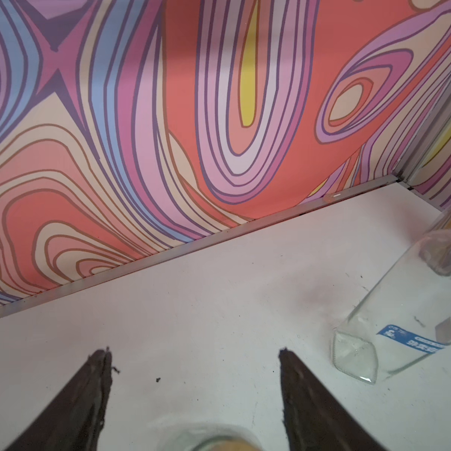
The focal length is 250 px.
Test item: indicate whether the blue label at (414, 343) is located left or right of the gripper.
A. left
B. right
B
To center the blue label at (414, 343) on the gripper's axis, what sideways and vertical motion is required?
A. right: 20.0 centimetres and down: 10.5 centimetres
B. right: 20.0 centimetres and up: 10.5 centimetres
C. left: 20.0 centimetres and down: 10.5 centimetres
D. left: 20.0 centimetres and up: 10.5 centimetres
A
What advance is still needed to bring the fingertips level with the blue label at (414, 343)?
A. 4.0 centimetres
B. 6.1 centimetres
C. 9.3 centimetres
C
